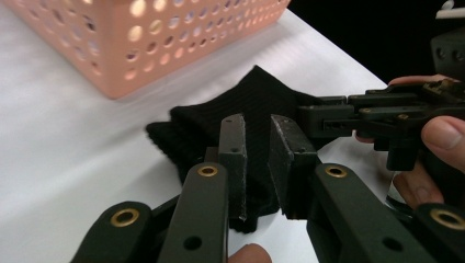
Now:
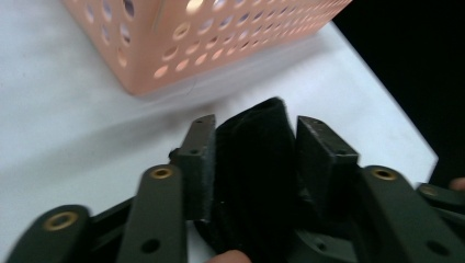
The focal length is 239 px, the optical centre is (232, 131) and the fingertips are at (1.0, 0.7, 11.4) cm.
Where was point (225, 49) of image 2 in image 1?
[185, 47]
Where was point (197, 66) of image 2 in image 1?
[164, 65]
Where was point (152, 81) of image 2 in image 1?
[127, 84]
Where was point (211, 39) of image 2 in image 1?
[166, 40]
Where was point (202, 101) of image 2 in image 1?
[175, 95]
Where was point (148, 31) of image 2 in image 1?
[108, 39]
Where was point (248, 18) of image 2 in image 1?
[194, 15]
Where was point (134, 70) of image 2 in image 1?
[108, 77]
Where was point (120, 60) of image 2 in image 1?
[95, 72]
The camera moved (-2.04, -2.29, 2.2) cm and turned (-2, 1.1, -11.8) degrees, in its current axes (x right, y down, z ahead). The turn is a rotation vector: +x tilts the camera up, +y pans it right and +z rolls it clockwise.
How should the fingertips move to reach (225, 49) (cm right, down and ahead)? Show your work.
Match in image 1: (185, 47)
Lens distortion: small
Without the rotation = (185, 47) rotated by (2, -1.1, 11.8) degrees = (199, 29)
Shift in x = 199 - 225 = -26 px
Pixels from centre = 199 - 232 = -33 px
Depth = (focal length · move right - pixels from centre · move ahead) / shift = (239 · (-2.04) - (-33) · 2.2) / (-26) = (-487.56 - (-72.6)) / (-26) = -414.96 / (-26) = 16.0 cm
Right of the camera = (x - centre x) · depth / focal length = (225 - 232) · 16.0 / 239 = -0.5 cm
Down from the camera = (y - centre y) · depth / focal length = (49 - 131) · 16.0 / 239 = -5.5 cm
From the fingertips = (right, down, depth) - fingertips = (-0.5, -5.5, 16.0) - (1.0, 0.7, 11.4) = (-1.5, -6.2, 4.6) cm
Between the fingers? no
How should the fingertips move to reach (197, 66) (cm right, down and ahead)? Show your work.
Match in image 1: (164, 65)
Lens distortion: small
Without the rotation = (164, 65) rotated by (2, -1.1, 11.8) degrees = (174, 42)
Shift in y = 42 - 66 = -24 px
Pixels from centre = 42 - 131 = -89 px
Depth = (focal length · move down - pixels from centre · move ahead) / shift = (239 · (-2.29) - (-89) · 2.2) / (-24) = (-547.31 - (-195.8)) / (-24) = -351.51 / (-24) = 14.6 cm
Right of the camera = (x - centre x) · depth / focal length = (197 - 232) · 14.6 / 239 = -2.1 cm
Down from the camera = (y - centre y) · depth / focal length = (66 - 131) · 14.6 / 239 = -4.0 cm
From the fingertips = (right, down, depth) - fingertips = (-2.1, -4.0, 14.6) - (1.0, 0.7, 11.4) = (-3.1, -4.7, 3.2) cm
Between the fingers? no
